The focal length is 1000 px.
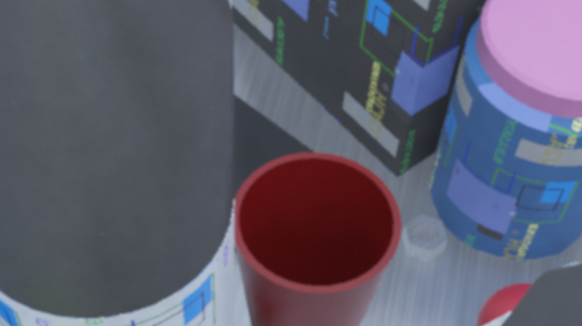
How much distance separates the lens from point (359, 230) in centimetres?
43.6

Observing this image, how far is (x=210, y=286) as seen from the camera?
32.2cm

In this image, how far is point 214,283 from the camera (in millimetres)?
325

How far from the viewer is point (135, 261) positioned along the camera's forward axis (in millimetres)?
279

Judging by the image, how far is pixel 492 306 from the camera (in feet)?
1.463

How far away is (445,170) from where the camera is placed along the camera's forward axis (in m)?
0.487

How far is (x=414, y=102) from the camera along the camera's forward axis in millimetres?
483
